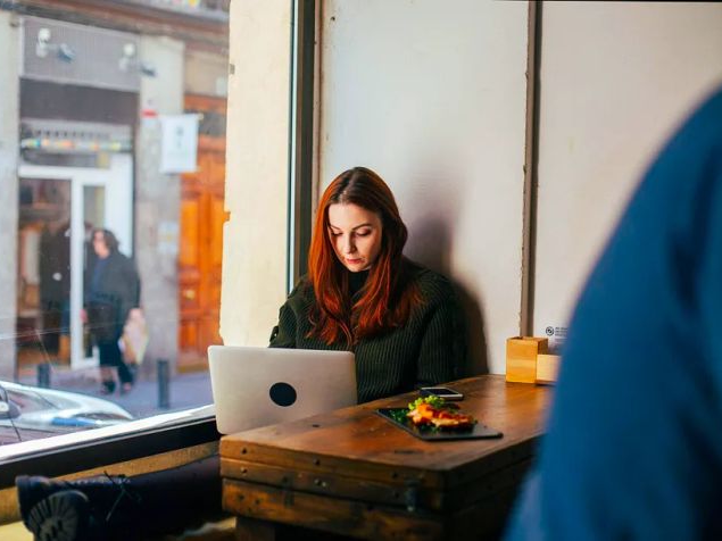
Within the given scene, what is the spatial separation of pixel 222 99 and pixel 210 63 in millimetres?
2656

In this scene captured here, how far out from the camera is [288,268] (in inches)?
149

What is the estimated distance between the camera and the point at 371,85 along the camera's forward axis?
3640 mm

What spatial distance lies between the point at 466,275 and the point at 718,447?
269 cm

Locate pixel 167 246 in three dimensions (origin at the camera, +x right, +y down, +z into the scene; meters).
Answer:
(-1.72, -0.22, 8.86)

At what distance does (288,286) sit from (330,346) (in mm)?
547

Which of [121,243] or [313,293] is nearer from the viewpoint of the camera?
[313,293]

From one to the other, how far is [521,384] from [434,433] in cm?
91

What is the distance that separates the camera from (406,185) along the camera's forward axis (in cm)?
356

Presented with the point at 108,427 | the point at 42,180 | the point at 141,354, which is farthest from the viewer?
the point at 141,354

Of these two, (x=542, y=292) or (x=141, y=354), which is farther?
(x=141, y=354)

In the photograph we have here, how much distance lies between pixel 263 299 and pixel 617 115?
7.90 feet

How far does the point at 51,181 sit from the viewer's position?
4.99m

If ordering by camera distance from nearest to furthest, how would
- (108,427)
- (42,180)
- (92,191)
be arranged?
(108,427) < (42,180) < (92,191)

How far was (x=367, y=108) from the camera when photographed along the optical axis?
3649 millimetres

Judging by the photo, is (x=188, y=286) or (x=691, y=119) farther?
(x=188, y=286)

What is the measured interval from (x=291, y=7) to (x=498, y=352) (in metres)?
1.53

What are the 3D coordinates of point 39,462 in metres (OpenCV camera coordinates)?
(-0.88, 0.52, 2.71)

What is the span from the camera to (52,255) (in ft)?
12.3

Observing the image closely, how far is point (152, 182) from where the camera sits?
8.02 metres

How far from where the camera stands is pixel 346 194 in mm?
3306

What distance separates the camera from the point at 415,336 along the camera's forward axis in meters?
3.22

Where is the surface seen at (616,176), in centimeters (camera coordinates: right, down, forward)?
(31, -11, 122)
